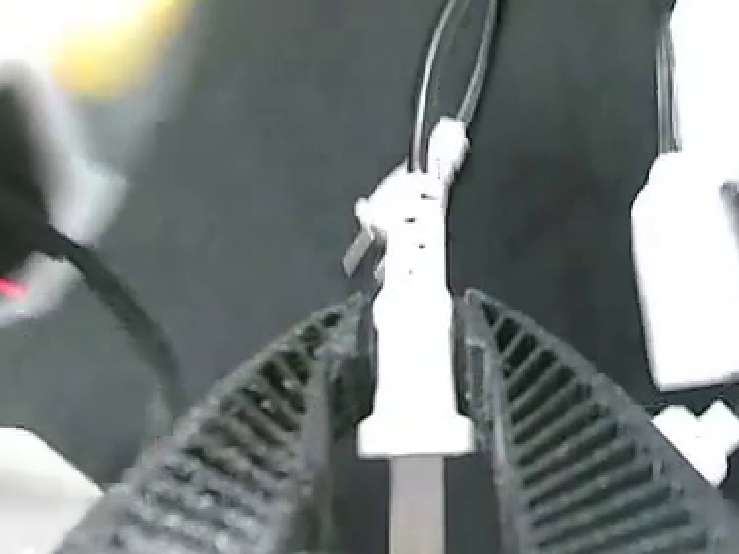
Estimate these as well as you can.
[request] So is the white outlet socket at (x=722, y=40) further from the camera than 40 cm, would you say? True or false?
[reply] False
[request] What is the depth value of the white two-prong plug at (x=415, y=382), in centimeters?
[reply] 12.8 cm
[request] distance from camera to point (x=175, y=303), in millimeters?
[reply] 274 mm
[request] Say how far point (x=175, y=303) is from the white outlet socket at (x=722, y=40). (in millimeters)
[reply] 174 mm
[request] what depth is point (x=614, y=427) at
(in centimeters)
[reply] 10.1 cm
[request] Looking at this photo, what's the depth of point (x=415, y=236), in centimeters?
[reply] 13.7 cm
